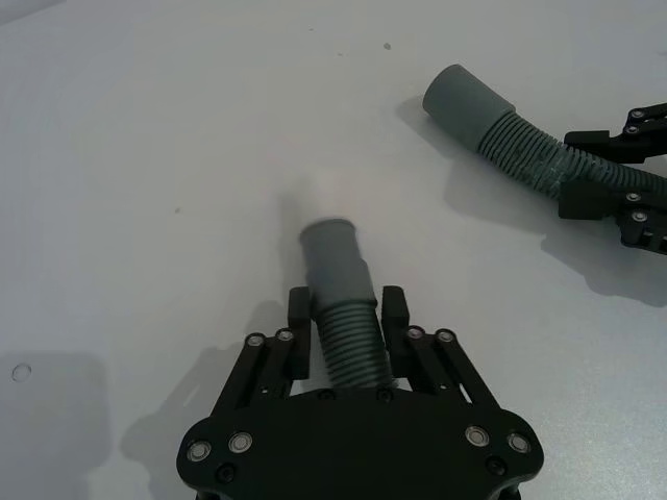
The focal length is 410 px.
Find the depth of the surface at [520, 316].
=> Roughly 164 mm.
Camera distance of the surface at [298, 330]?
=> The surface at [298, 330] sits about 142 mm away.
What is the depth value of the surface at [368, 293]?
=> About 150 mm from the camera.
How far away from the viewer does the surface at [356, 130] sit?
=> Around 199 mm.
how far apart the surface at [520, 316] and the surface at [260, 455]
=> Around 120 mm, point to point.
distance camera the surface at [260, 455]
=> About 90 mm from the camera.
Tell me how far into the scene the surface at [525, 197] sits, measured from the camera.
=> I'd estimate 193 mm.
